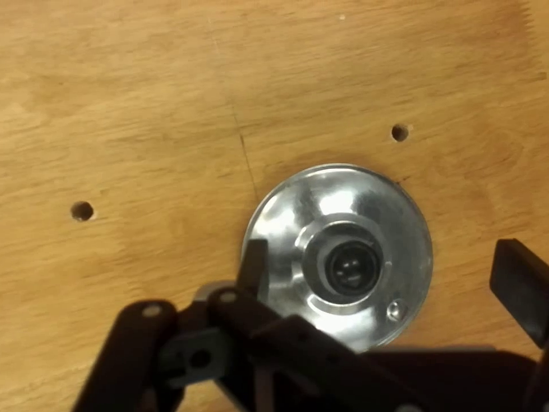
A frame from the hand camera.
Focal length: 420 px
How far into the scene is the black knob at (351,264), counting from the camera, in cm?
I'd estimate 20.8 cm.
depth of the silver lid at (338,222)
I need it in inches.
Roughly 8.1 in.
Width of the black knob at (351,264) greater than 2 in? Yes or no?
No
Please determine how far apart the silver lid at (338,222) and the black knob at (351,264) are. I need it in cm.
2.2 cm
